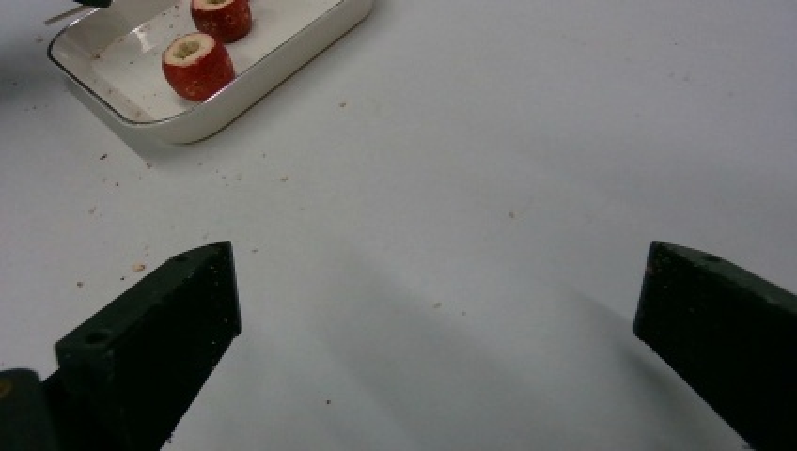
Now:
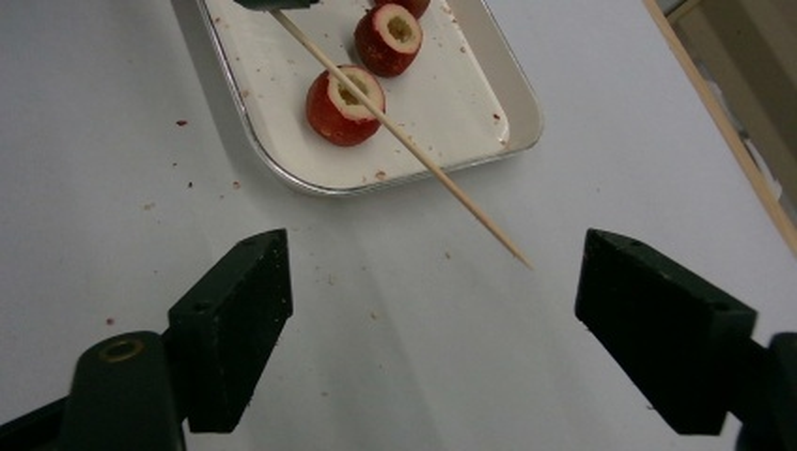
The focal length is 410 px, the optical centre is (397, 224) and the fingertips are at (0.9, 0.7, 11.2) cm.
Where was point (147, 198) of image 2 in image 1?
[90, 205]
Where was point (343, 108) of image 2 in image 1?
[179, 62]
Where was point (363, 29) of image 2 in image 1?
[193, 17]
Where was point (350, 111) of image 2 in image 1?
[187, 60]
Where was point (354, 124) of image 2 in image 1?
[195, 67]
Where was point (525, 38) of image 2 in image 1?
out of view
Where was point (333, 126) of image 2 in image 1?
[186, 81]
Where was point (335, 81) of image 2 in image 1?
[170, 52]
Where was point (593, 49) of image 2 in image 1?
out of view
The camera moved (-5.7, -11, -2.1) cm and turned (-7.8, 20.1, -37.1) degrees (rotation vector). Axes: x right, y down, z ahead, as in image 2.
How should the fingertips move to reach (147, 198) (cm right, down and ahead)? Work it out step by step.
Match in image 1: (90, 205)
Lens distortion: small
Without the rotation = (90, 205) rotated by (7.8, -20.1, 37.1) degrees = (-101, -205)
Disparity in y = -205 - 198 = -403 px
Pixels from centre = -205 - 224 = -429 px
Depth = (focal length × move down - pixels from centre × move ahead) / disparity = (410 × (-11) - (-429) × (-2.1)) / (-403) = (-4510 - 900.9) / (-403) = -5410.9 / (-403) = 13.4 cm
Right of the camera = (x - centre x) × depth / focal length = (147 - 397) × 13.4 / 410 = -8.2 cm
Down from the camera = (y - centre y) × depth / focal length = (198 - 224) × 13.4 / 410 = -0.8 cm
Offset = (right, down, depth) - fingertips = (-8.2, -0.8, 13.4) - (0.9, 0.7, 11.2) = (-9.1, -1.5, 2.2) cm
Between the fingers? no
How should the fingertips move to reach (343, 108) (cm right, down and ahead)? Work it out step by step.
Match in image 1: (179, 62)
Lens distortion: small
Without the rotation = (179, 62) rotated by (7.8, -20.1, 37.1) degrees = (157, -248)
Disparity in y = -248 - 108 = -356 px
Pixels from centre = -248 - 224 = -472 px
Depth = (focal length × move down - pixels from centre × move ahead) / disparity = (410 × (-11) - (-472) × (-2.1)) / (-356) = (-4510 - 991.2) / (-356) = -5501.2 / (-356) = 15.5 cm
Right of the camera = (x - centre x) × depth / focal length = (343 - 397) × 15.5 / 410 = -2.0 cm
Down from the camera = (y - centre y) × depth / focal length = (108 - 224) × 15.5 / 410 = -4.4 cm
Offset = (right, down, depth) - fingertips = (-2.0, -4.4, 15.5) - (0.9, 0.7, 11.2) = (-2.9, -5.1, 4.3) cm
Between the fingers? no
